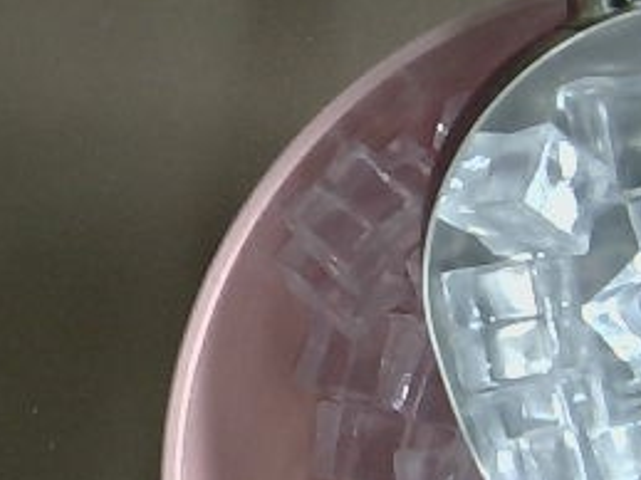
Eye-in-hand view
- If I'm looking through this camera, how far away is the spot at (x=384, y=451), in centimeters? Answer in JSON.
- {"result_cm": 28.7}
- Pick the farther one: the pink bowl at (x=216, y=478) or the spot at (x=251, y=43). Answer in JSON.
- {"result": "spot at (x=251, y=43)"}
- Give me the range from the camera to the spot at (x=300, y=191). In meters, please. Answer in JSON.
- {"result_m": 0.245}
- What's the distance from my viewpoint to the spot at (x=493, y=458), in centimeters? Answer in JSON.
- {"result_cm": 22.6}
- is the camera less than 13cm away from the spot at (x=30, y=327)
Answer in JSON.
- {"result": false}
